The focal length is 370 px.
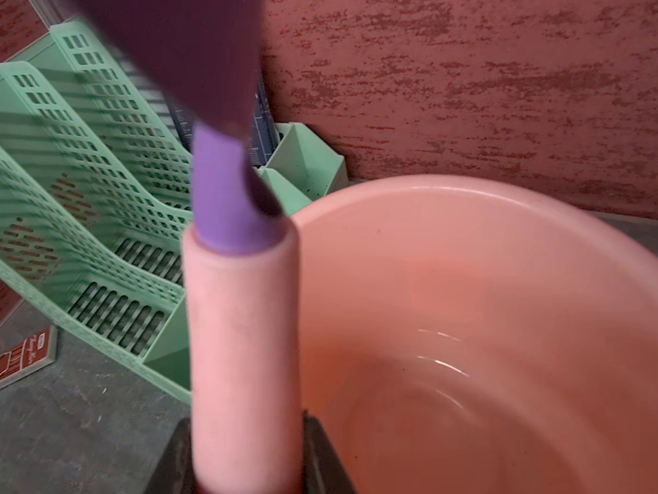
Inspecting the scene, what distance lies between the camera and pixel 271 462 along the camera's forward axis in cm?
6.4

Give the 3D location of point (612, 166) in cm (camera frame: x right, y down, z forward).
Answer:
(25.9, -7.3, 41.7)

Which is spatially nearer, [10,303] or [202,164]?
[202,164]

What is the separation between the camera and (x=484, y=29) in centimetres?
35.8

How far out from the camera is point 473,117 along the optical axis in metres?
0.425

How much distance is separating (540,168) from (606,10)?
15.0 cm

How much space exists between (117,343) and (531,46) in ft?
1.681

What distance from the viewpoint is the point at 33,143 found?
393 millimetres

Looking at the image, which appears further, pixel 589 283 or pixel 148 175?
pixel 148 175

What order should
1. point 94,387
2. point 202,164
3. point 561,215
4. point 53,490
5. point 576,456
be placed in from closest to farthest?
point 202,164 → point 561,215 → point 576,456 → point 53,490 → point 94,387

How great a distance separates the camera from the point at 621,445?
0.207 m

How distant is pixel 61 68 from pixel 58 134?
0.283ft

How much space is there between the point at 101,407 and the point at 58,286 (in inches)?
7.50

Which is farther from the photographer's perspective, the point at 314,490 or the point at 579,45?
the point at 579,45

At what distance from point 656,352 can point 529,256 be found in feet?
0.202

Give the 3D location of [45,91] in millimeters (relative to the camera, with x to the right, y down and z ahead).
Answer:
(-307, -159, 339)

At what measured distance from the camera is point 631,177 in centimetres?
41.8

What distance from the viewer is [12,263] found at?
39.4 centimetres

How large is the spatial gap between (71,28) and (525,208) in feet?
1.581

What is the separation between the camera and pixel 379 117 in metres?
0.464

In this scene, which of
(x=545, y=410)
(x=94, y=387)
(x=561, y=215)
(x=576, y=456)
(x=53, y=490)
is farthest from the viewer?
(x=94, y=387)

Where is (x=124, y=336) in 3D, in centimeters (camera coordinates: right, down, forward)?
(-25.7, 10.6, 42.6)

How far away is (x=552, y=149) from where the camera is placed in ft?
1.390
